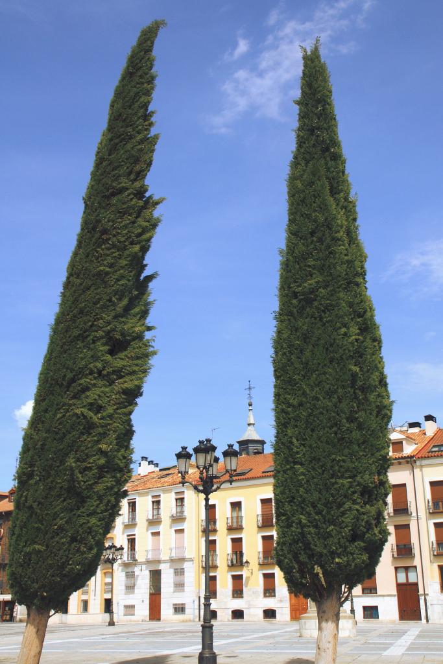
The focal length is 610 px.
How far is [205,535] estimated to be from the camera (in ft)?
46.9

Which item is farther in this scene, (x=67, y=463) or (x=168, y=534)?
(x=168, y=534)

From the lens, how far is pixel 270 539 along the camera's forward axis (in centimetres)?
3572

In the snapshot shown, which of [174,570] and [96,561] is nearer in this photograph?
[96,561]

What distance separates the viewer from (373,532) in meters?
9.52

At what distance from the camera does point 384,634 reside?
882 inches

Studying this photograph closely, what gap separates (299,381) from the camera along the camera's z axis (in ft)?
33.8

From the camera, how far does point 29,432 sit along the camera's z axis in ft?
33.1

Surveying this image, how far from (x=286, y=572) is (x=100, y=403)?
13.5ft

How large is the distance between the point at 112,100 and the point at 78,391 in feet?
19.6

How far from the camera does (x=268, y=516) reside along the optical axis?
36.0 meters

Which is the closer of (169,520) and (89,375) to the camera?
(89,375)

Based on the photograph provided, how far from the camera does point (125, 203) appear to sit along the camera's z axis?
11.2m

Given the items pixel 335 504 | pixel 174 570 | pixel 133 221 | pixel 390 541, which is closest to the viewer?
pixel 335 504

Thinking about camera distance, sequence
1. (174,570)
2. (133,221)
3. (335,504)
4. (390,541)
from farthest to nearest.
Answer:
(174,570) > (390,541) > (133,221) > (335,504)

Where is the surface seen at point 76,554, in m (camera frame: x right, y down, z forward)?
(-2.25, 3.44, 9.45)

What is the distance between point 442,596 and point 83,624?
21.8 metres

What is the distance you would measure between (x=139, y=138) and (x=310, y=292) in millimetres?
4510

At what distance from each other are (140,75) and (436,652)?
15372 millimetres

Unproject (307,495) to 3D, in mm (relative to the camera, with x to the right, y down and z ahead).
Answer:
(1365, 2611, 9727)

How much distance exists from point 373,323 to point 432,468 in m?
24.4

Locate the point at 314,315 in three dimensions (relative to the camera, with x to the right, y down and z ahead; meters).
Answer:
(1.60, -0.28, 10.46)

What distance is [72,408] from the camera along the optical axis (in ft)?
32.7
